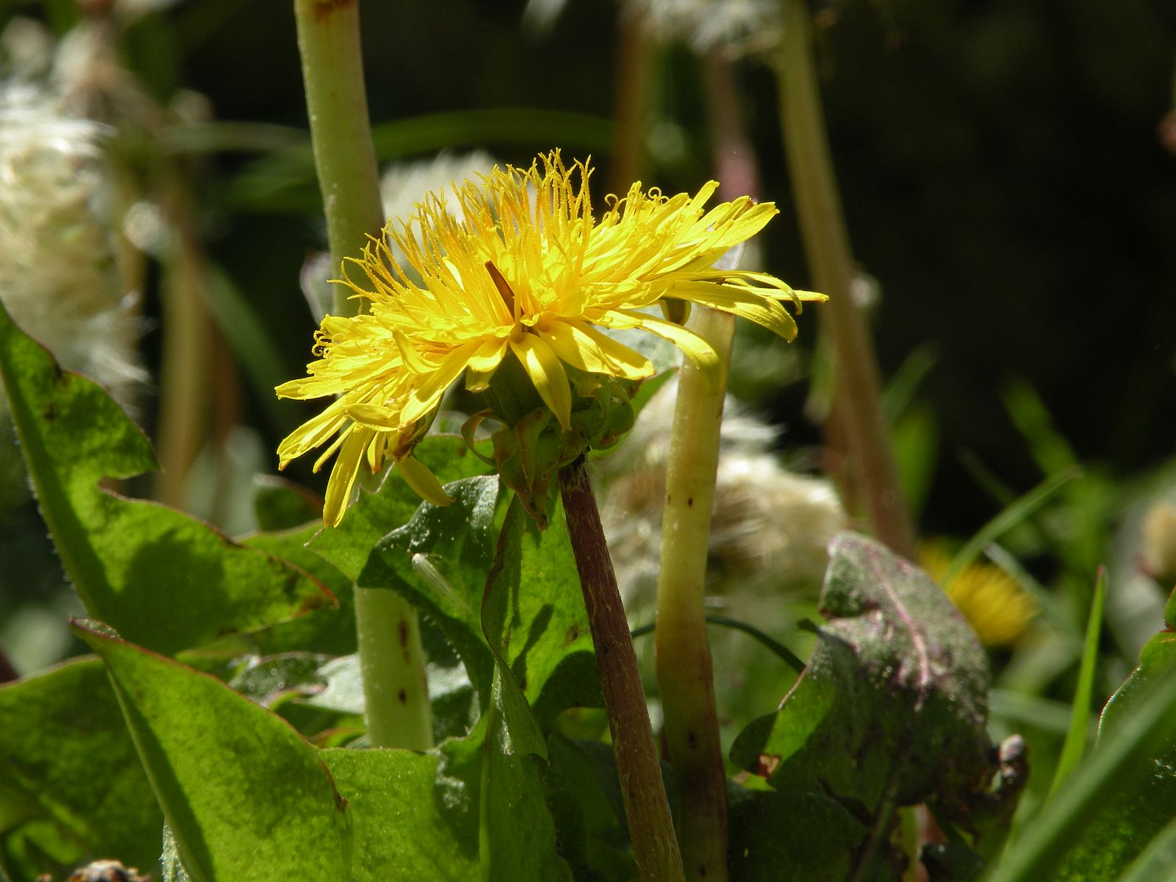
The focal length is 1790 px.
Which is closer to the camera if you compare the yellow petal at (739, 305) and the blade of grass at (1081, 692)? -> The yellow petal is nearer the lens.
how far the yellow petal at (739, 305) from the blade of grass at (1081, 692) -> They're about 5 cm apart.
